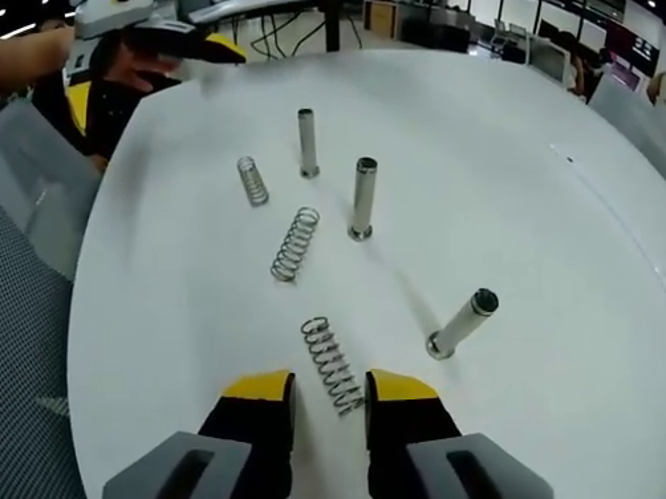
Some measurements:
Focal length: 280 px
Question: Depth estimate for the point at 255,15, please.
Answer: About 0.346 meters

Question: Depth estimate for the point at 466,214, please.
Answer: About 0.205 meters

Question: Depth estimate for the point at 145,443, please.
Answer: About 0.101 meters

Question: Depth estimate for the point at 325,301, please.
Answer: About 0.160 meters

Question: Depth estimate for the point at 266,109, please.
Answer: About 0.320 meters

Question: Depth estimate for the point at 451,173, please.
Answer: About 0.237 meters

